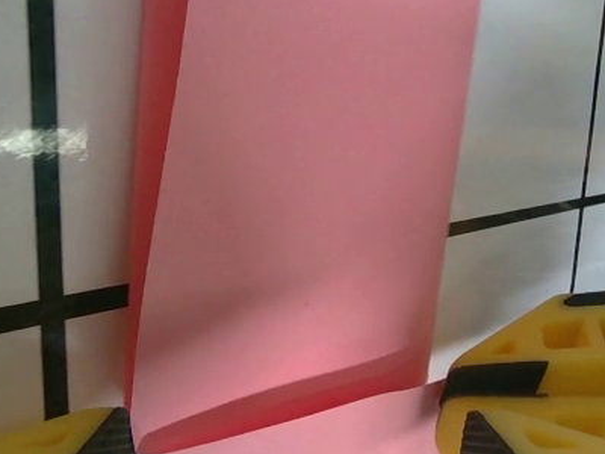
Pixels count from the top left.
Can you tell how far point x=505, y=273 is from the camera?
19.3 cm, roughly.
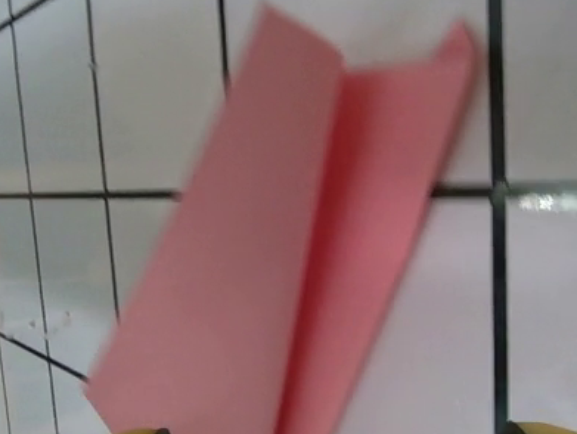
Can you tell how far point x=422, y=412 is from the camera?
15.2 cm, roughly.
